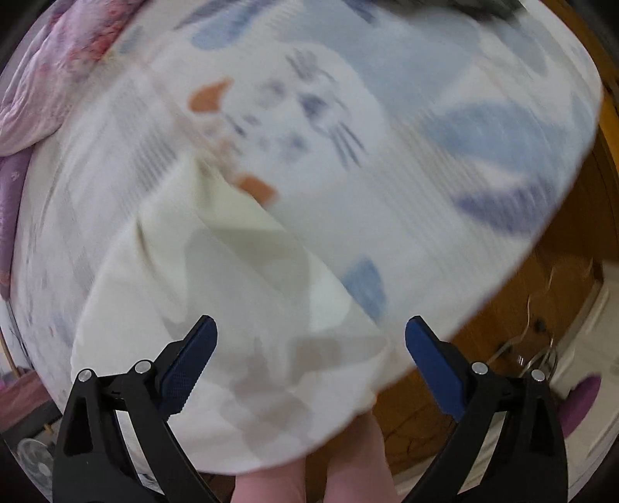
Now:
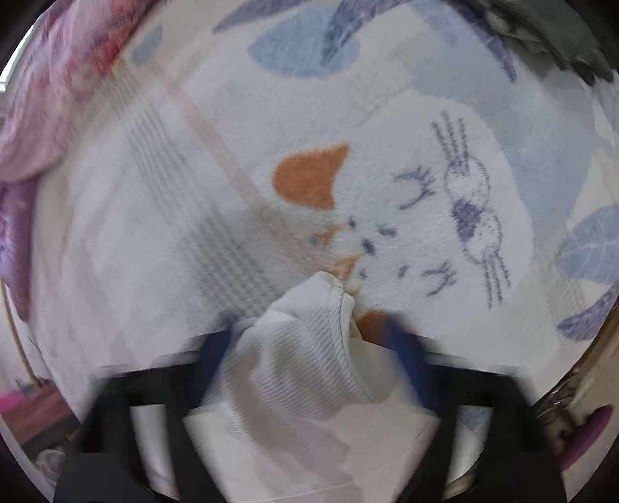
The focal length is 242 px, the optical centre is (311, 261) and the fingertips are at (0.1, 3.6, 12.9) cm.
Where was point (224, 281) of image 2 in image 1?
[156, 170]
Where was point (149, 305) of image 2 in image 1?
[108, 210]
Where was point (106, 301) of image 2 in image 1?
[77, 225]
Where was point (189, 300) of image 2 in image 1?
[133, 192]
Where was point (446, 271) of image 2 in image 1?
[301, 144]
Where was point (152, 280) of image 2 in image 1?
[112, 188]
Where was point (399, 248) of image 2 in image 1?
[262, 131]
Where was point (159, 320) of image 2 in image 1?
[111, 219]
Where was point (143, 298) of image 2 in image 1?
[104, 207]
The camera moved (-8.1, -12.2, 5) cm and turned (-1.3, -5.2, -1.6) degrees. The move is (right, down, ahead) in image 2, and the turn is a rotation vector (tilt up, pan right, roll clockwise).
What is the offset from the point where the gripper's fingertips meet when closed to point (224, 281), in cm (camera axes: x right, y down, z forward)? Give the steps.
Match in image 1: (156, 170)
Lens distortion: too large to triangulate
Depth by eye ≈ 17.1 cm
Right of the camera ≈ -6.5 cm
Down from the camera ≈ 1.4 cm
From the fingertips = (right, down, depth) − fingertips = (-6.5, 1.4, 17.1) − (0.1, 3.6, 12.9) = (-6.6, -2.2, 4.2) cm
If I closed now, would that point be between the fingertips? no
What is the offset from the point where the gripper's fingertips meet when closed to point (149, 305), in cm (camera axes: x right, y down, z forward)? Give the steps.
Match in image 1: (108, 210)
Lens distortion: too large to triangulate
Depth by eye ≈ 19.3 cm
Right of the camera ≈ -15.6 cm
Down from the camera ≈ 4.2 cm
From the fingertips = (right, down, depth) − fingertips = (-15.6, 4.2, 19.3) − (0.1, 3.6, 12.9) = (-15.7, 0.6, 6.4) cm
If I closed now, would that point be between the fingertips? no
